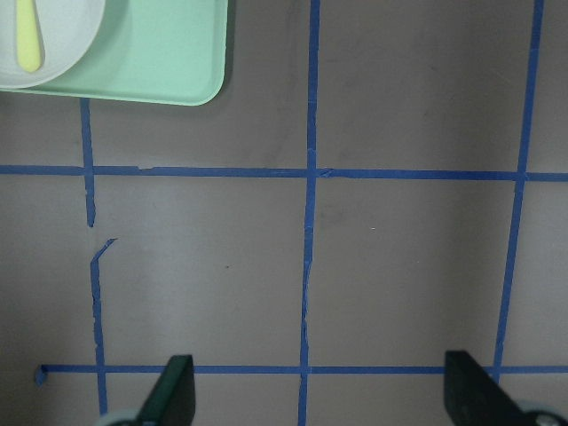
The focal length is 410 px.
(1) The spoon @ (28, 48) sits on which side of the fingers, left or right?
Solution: Left.
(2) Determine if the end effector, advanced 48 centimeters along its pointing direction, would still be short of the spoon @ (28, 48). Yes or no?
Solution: No.
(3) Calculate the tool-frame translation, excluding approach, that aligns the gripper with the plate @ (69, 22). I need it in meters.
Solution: 0.234 meters to the left, 0.225 meters up.
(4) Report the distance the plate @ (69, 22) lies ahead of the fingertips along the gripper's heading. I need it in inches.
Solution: 11.0 inches.
